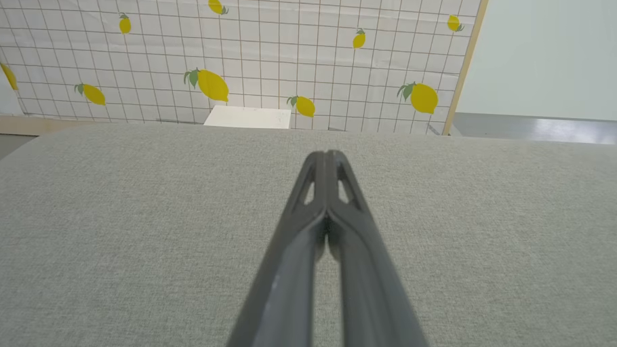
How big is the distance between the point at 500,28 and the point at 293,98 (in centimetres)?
66.8

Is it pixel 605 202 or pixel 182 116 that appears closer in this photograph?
pixel 605 202

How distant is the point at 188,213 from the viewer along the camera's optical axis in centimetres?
29.0

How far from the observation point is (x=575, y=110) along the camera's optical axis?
1117 mm

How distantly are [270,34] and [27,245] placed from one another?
702 millimetres

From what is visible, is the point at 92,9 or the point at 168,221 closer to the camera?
the point at 168,221

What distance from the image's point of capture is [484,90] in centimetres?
107.1

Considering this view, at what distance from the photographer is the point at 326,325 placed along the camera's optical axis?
216mm

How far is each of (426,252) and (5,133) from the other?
1329mm

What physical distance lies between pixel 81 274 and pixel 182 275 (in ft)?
0.238

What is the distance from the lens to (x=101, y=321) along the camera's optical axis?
0.214m

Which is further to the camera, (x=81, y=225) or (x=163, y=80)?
(x=163, y=80)

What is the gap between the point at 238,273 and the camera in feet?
0.801

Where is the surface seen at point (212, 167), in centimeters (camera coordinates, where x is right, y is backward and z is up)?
(-10.0, -34.8, 0.7)

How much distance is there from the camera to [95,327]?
0.211 metres

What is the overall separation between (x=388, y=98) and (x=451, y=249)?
71.7cm

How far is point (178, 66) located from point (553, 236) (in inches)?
34.87

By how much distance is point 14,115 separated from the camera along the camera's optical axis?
0.992 metres

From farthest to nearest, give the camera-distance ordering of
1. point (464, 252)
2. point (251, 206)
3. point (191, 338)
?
point (251, 206)
point (464, 252)
point (191, 338)

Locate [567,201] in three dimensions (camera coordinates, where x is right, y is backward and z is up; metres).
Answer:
(0.261, -0.327, -0.029)

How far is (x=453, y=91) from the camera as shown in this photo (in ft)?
2.969

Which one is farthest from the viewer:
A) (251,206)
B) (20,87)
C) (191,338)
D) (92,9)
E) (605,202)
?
(20,87)

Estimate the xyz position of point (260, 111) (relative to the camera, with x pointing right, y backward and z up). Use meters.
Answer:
(-0.139, -0.939, 0.181)
